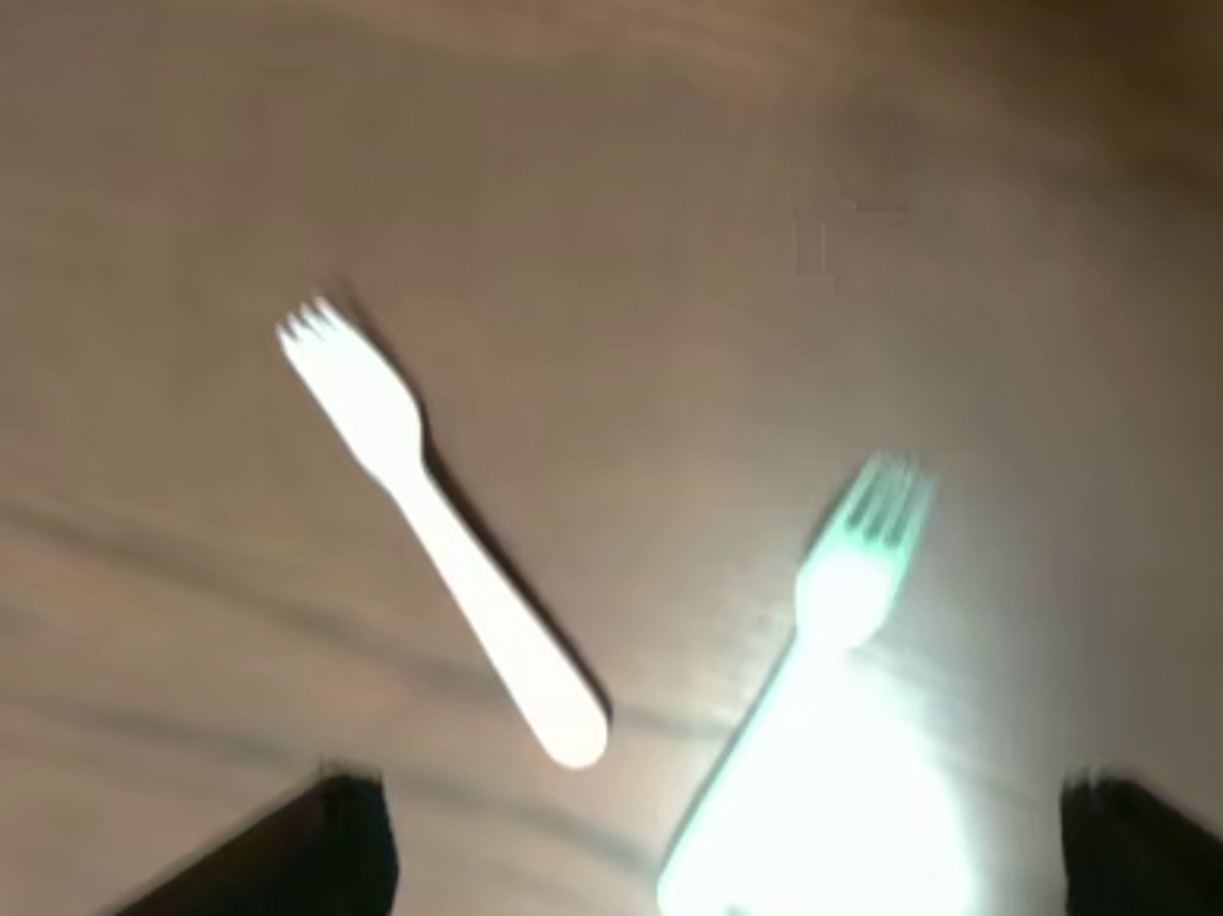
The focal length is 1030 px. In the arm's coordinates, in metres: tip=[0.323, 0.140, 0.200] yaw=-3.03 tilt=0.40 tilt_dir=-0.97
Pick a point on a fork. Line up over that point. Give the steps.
Fork: pixel (368, 399)
Going straight down, the gripper lands at: (849, 505)
Gap right in the picture ≈ -0.151 m
Gap up in the picture ≈ 0.028 m
Picture right, in the arm's axes = (cos(yaw), sin(yaw)) = (cos(-3.03), sin(-3.03)) = (-0.994, -0.111)
Picture up, in the arm's axes = (-sin(yaw), cos(yaw)) = (0.111, -0.994)
Move = gap right · picture right + gap up · picture up = -0.151 · (-0.994, -0.111) + 0.028 · (0.111, -0.994) = (0.153, -0.011) m
New position = tip + move = (0.323, 0.140) + (0.153, -0.011) = (0.476, 0.129) m
Distance to move = √(0.153² + (-0.011)²) = 0.153 m
Lined up before the move (within 0.02 m)? 0.153 ≥ 0.02, so no
